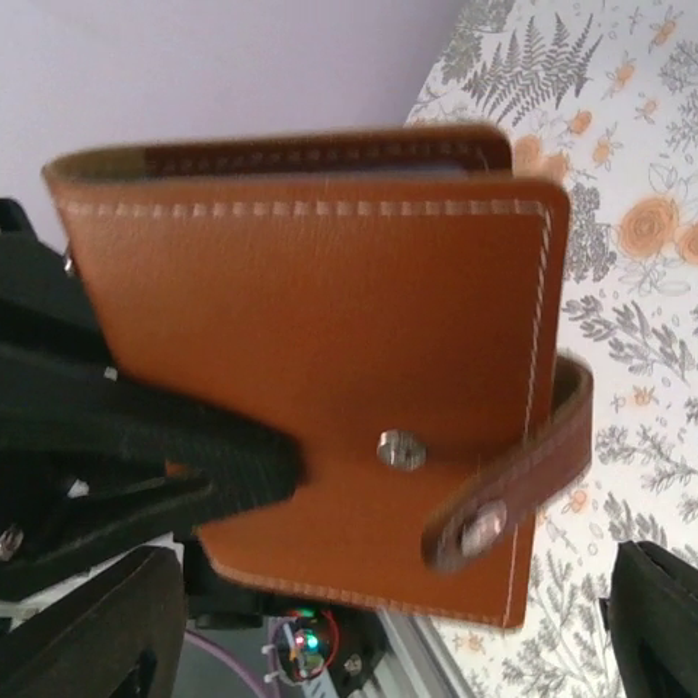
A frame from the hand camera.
sideways offset of the brown card holder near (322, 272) from fingertips: 1.3 cm left.
forward reach from the fingertips to the brown card holder: 1.8 cm.
the brown card holder vertical displacement from gripper boresight, wrist camera: 4.2 cm up.
